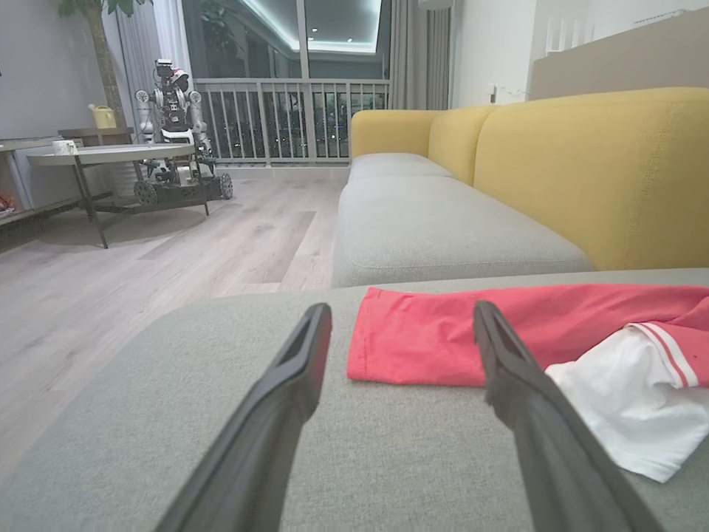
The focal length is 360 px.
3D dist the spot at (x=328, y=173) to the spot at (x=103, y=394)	351.5 cm.
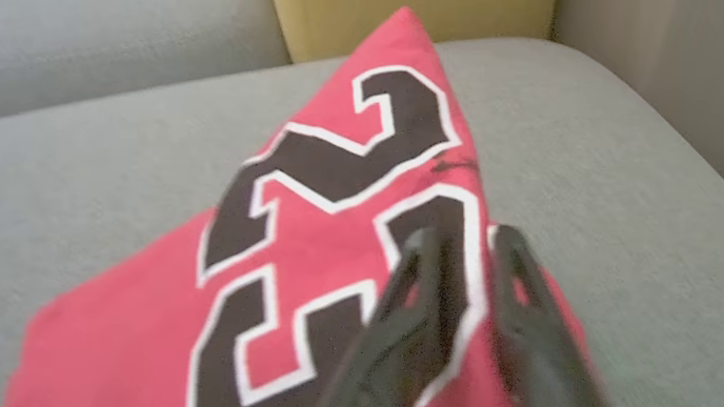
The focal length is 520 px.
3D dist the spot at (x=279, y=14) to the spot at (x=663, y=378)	51.3 cm.
